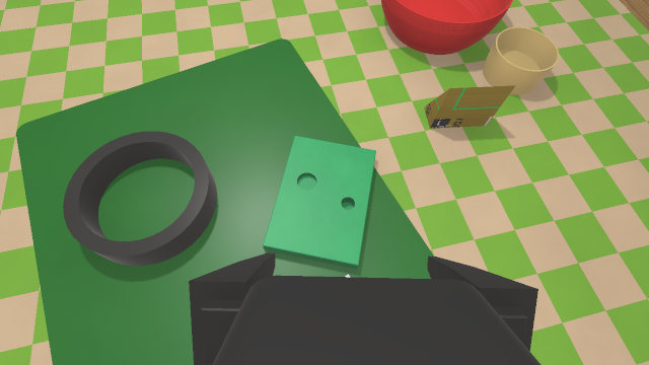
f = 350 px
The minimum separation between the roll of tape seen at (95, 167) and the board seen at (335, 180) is 4.4 centimetres.
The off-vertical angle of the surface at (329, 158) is 90°.
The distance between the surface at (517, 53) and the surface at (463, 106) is 11.4 centimetres.
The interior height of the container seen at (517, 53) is 2.3 centimetres.
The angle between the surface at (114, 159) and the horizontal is 90°.
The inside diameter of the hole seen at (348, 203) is 1.0 centimetres.
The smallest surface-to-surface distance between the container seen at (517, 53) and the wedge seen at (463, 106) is 2.7 centimetres.
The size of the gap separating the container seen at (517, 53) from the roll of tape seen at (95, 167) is 25.9 centimetres.
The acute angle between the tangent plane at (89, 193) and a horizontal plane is 90°.
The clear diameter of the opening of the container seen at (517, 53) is 5.2 centimetres.
